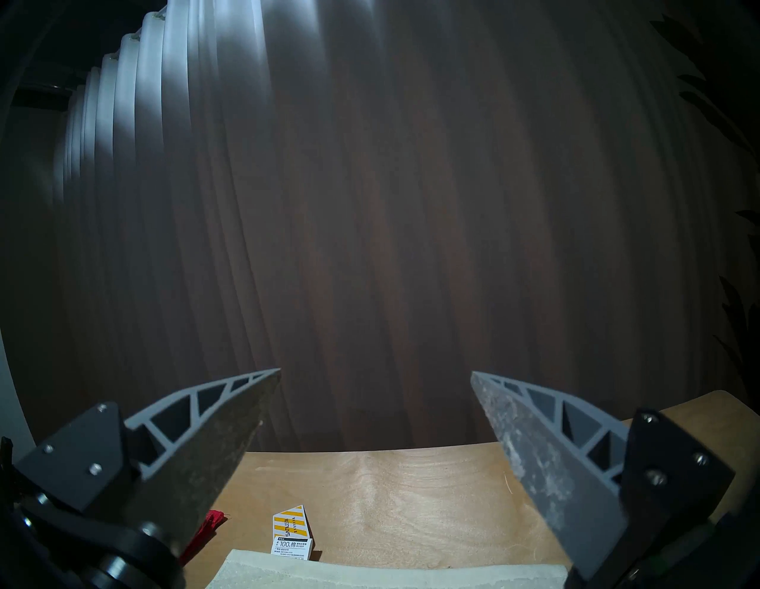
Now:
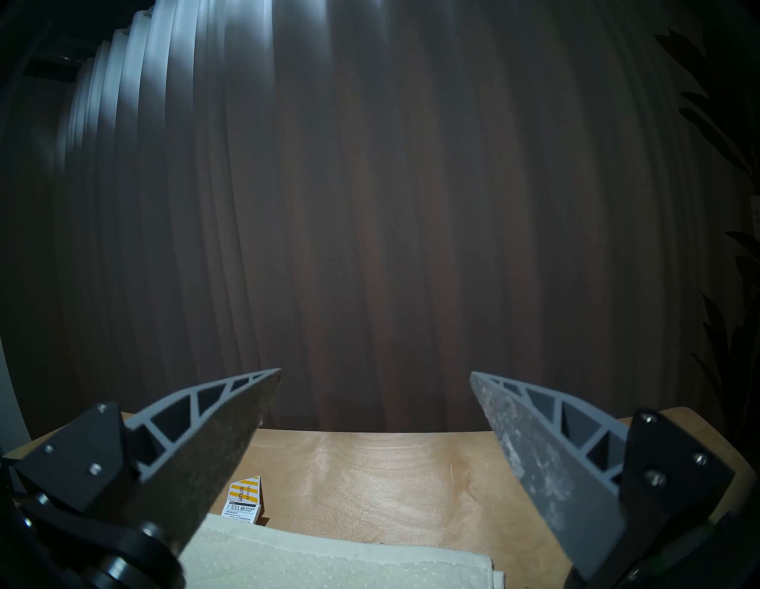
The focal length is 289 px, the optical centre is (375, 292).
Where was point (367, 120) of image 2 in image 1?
[370, 126]
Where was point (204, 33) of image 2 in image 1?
[196, 52]
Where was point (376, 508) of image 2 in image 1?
[436, 530]
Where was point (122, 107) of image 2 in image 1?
[118, 130]
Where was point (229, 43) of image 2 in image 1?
[223, 59]
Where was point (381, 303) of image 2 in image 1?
[398, 311]
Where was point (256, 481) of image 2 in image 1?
[300, 511]
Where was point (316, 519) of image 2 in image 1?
[373, 548]
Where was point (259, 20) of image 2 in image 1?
[250, 35]
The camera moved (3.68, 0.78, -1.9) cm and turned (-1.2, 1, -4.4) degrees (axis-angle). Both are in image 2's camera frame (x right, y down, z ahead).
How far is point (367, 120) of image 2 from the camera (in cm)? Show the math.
Match in image 1: (370, 126)
Lens distortion: too large to triangulate
Estimated depth ~ 89.4 cm
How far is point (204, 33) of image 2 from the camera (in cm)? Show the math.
Match in image 1: (196, 52)
Lens distortion: too large to triangulate
Estimated depth ~ 101.6 cm
